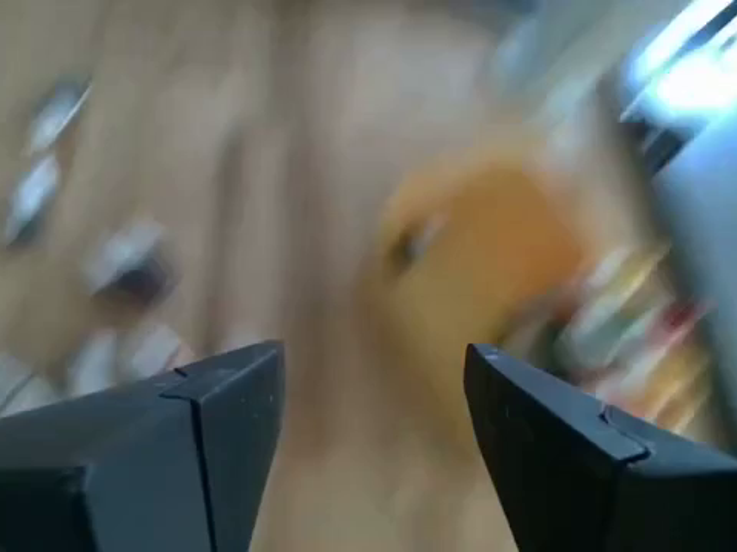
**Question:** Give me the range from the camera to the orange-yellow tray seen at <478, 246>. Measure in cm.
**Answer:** roughly 39.2 centimetres

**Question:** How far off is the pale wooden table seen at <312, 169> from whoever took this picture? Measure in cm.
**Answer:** roughly 37.2 centimetres

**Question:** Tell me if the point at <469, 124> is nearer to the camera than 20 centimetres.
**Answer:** no

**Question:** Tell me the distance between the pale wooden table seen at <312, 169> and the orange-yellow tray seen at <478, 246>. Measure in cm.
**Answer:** roughly 14.0 centimetres

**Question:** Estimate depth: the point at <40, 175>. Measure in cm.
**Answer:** roughly 29.0 centimetres

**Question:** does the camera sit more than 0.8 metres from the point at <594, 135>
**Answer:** no

